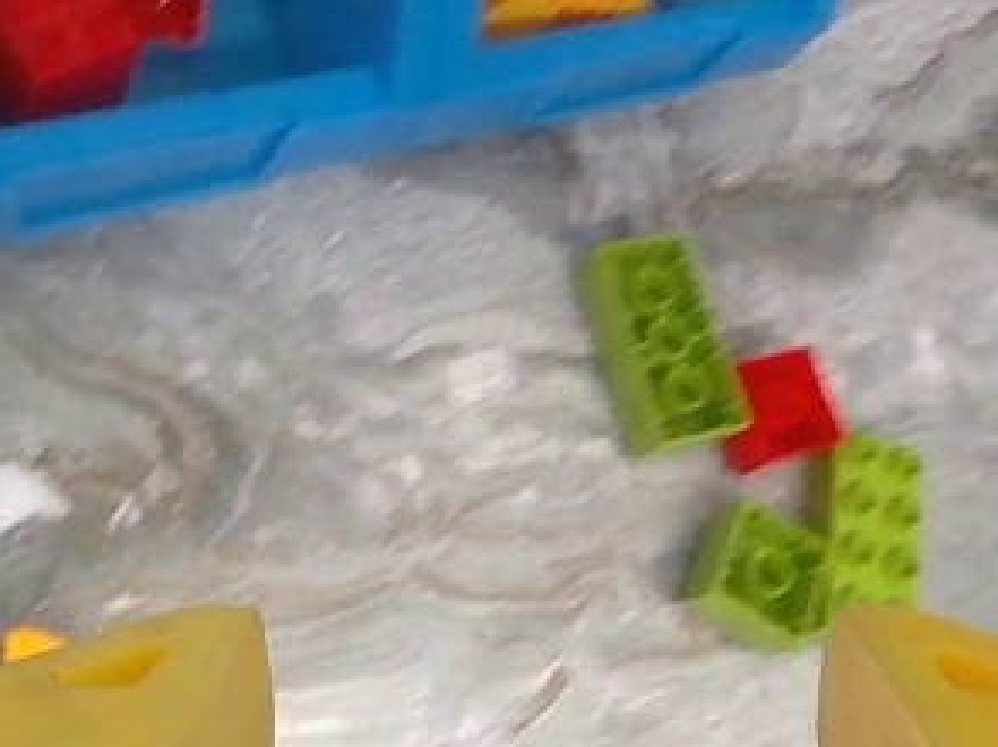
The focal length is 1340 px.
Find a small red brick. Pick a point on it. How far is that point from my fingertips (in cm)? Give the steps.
Where the fingertips would meet: at (544, 679), depth ≈ 9.3 cm
Small red brick: at (789, 409), depth ≈ 40.9 cm
Forward = object depth − fingertip depth = 40.9 − 9.3 = 31.6 cm
Right of the fingertips ≈ 7.9 cm
Down from the fingertips ≈ 3.6 cm
Distance = √(forward² + right² + down²) = √(31.6² + 7.9² + 3.6²) = 32.8 cm
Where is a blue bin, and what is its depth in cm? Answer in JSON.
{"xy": [290, 93], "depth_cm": 34.8}
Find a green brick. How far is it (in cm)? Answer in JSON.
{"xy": [660, 341], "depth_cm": 41.0}
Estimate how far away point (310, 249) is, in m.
0.39
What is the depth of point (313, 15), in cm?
38.9
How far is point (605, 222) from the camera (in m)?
0.44
